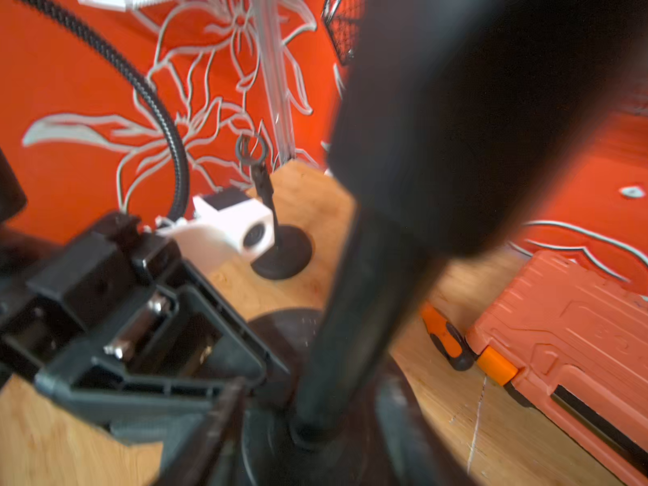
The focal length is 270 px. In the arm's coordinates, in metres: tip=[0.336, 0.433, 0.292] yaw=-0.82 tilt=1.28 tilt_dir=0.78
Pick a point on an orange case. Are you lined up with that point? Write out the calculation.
Orange case: pixel (583, 336)
Spot straight below the gripper: (337, 484)
Error right in the image ~ 0.286 m
Error up in the image ~ 0.120 m
Image right, in the arm's axes = (cos(yaw), sin(yaw)) = (cos(-0.82), sin(-0.82)) = (0.682, -0.731)
Image up, in the arm's axes = (-sin(yaw), cos(yaw)) = (0.731, 0.682)
Move = error right * image right + error up * image up = 0.286 * (0.682, -0.731) + 0.120 * (0.731, 0.682) = (0.283, -0.127) m
New position = tip + move = (0.336, 0.433) + (0.283, -0.127) = (0.619, 0.306) m
Distance to move = sqrt(0.283**2 + (-0.127)**2) = 0.310 m
Lined up (within 0.02 m)? 0.310 >= 0.02, so no
